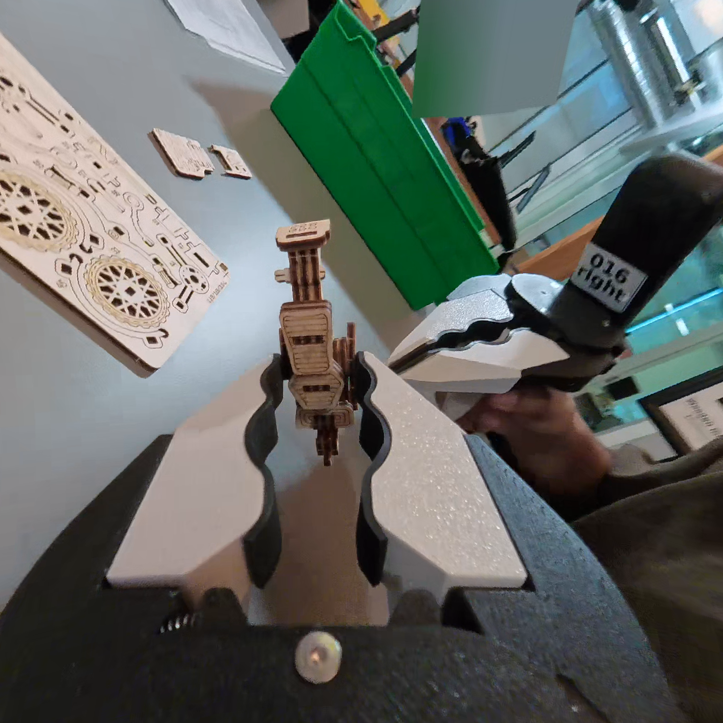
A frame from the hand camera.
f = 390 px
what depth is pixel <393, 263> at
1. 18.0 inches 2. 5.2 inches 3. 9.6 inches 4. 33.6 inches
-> 1.
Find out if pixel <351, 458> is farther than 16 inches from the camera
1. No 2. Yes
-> 1.
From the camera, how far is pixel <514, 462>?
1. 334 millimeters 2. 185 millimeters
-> 1.
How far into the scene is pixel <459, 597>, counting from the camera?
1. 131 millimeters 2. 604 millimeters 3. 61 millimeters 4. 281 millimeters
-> 3.
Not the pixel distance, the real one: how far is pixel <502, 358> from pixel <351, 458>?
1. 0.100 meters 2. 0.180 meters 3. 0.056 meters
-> 1.
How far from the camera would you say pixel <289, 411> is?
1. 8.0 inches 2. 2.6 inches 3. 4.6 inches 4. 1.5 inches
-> 1.
